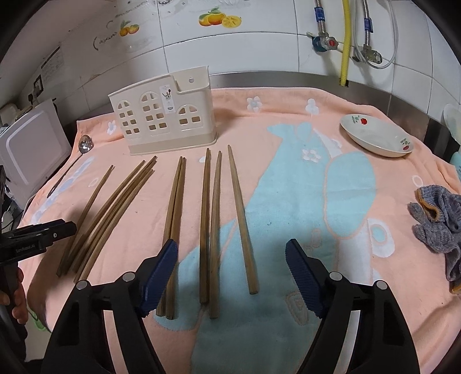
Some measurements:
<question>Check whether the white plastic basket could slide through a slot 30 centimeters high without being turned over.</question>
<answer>Yes</answer>
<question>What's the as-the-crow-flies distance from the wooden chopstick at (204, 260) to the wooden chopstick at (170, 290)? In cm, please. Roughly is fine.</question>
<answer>4 centimeters</answer>
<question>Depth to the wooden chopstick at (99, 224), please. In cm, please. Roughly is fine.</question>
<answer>20 centimeters</answer>
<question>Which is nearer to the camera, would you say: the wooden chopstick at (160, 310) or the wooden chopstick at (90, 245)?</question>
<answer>The wooden chopstick at (160, 310)</answer>
